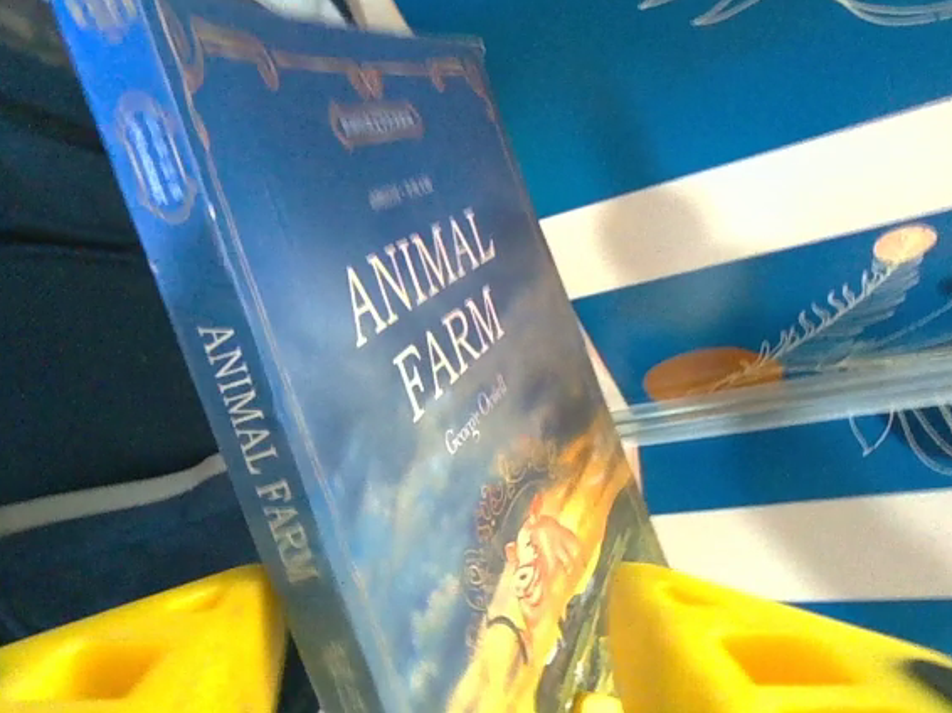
> Move the end effector until it points at the blue-banded book located at <374, 318> — how far in each direction, sideways and vertical? (in centimeters) Round it.
Left: 1 cm and up: 3 cm.
> Is the blue-banded book located at <374, 318> beyond where the jaws end up after a 7 cm advance along their pointing direction? Answer yes or no.
No.
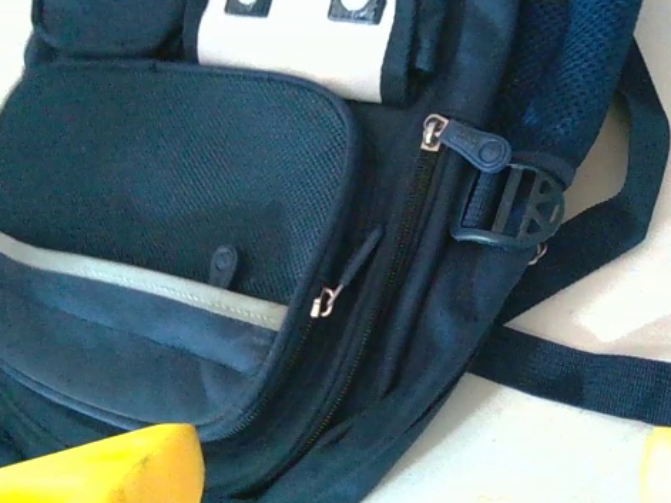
> Move the end effector until it points at the backpack located at <292, 138> — how far in each direction, sideways and vertical? (in centimeters) Round it.
Left: 5 cm and up: 1 cm.
> Is the backpack located at <292, 138> beyond where the jaws end up after a 6.2 cm advance along their pointing direction? Answer yes or no.
Yes.
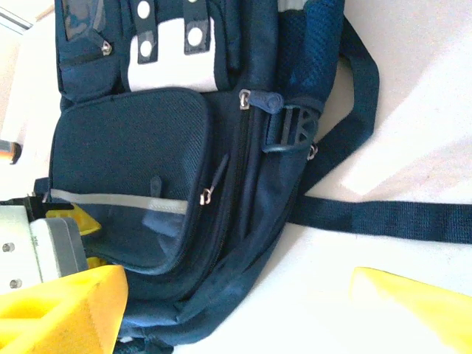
> Move the end effector until it points at the zipper slider located at <269, 102> — how far in each direction, sideways and vertical? (in centimeters) Round it.
Right: 2 cm and up: 3 cm.
> Is the backpack located at <194, 99> beyond where the jaws end up after a 20 cm advance along their pointing direction? Answer yes or no.
No.
